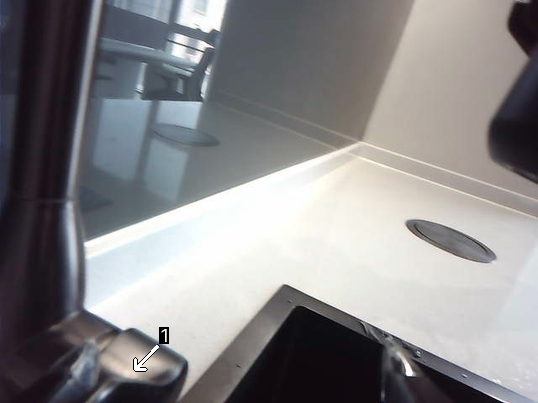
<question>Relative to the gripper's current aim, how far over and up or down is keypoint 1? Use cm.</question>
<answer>About 4.4 centimeters to the left and 4.6 centimeters down.</answer>
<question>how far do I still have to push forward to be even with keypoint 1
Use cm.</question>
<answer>Approximately 3.0 centimeters.</answer>
